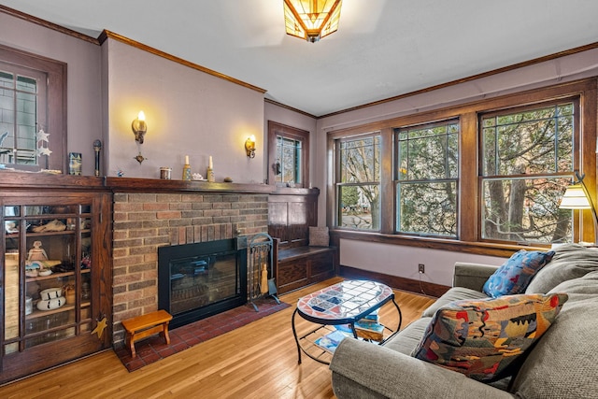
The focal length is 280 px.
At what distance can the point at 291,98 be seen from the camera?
4.11 meters

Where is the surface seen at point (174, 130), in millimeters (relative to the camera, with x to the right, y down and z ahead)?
(-1290, -715, 2918)

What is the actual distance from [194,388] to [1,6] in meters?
3.18

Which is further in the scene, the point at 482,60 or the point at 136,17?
the point at 482,60

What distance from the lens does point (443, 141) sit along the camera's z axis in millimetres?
3771

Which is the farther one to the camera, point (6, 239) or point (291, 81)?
point (291, 81)

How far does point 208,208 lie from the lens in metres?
3.11

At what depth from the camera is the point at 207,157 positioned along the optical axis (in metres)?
3.21

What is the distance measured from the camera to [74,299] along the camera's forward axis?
2309mm

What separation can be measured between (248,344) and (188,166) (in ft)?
5.98

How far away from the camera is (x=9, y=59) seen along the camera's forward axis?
7.29ft

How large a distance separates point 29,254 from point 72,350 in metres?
0.84

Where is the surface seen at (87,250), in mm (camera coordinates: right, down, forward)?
(-1778, 432, 2371)

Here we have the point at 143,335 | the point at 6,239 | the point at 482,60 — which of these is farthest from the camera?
the point at 482,60

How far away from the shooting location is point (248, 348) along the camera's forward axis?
8.09ft

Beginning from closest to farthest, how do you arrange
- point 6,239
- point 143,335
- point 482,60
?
point 6,239, point 143,335, point 482,60

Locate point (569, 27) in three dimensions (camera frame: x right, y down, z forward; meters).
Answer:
(2.30, -1.46, 2.40)

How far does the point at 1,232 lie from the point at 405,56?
3.74 metres

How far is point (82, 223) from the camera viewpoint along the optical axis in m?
2.34

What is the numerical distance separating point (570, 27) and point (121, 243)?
14.0 feet

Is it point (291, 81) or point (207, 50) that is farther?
point (291, 81)

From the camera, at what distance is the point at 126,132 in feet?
8.47

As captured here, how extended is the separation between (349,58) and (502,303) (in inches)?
103
